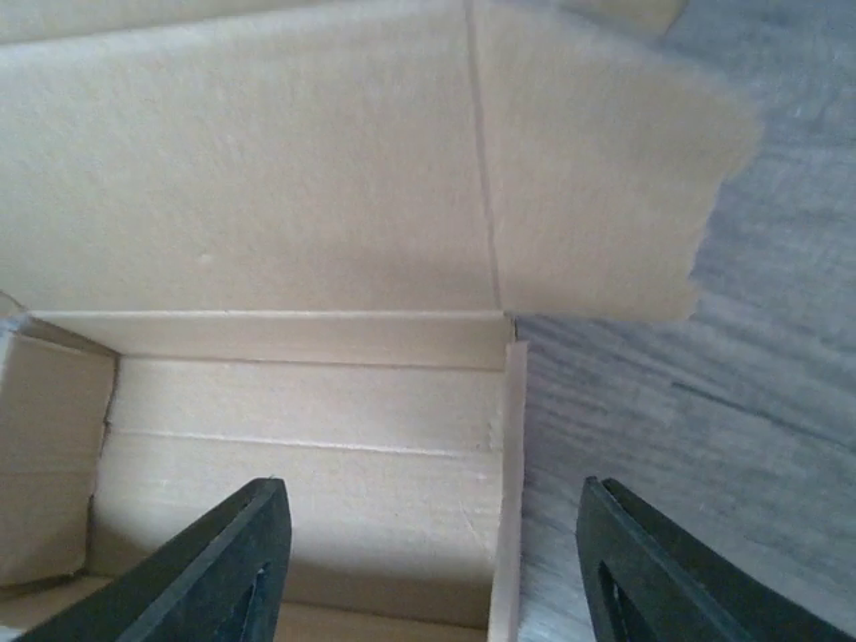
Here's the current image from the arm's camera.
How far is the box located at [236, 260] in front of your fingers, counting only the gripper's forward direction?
6.7 cm

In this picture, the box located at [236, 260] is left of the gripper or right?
Left

